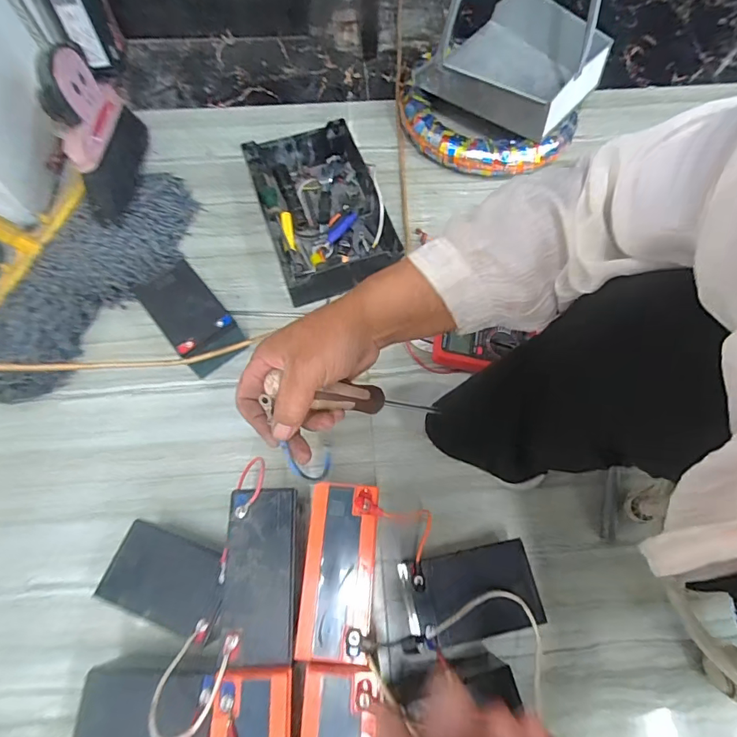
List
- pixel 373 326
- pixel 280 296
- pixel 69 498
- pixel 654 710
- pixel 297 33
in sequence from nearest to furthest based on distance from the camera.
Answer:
pixel 373 326 → pixel 654 710 → pixel 69 498 → pixel 280 296 → pixel 297 33

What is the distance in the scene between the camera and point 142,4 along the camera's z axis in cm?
105.2

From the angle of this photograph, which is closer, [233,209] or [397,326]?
[397,326]

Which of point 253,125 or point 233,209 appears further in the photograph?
point 253,125

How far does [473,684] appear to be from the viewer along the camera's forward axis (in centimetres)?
52.6

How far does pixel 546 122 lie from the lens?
2.951 feet

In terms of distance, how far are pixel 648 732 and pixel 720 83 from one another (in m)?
1.303

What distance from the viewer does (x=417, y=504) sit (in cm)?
72.1

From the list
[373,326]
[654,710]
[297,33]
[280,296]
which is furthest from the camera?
[297,33]

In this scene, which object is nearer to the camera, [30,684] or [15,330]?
[30,684]

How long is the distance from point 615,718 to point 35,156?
1.366m

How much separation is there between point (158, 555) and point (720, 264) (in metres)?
0.654

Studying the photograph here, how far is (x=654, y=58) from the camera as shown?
1.093 metres

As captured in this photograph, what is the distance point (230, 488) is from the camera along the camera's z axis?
72.6 centimetres

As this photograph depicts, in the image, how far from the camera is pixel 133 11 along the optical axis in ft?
3.463

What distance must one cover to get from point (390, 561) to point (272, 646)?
0.751 feet

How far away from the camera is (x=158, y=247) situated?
854 mm

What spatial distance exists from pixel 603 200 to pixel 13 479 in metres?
0.876

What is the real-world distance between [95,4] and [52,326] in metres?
0.731

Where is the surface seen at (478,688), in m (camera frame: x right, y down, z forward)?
(0.127, 0.369, 0.523)

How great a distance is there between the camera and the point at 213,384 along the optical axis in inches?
30.96

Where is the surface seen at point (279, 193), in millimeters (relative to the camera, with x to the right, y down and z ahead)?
(-177, -348, 901)

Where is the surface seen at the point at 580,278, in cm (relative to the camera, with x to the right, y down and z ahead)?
(15.3, -6.5, 32.8)
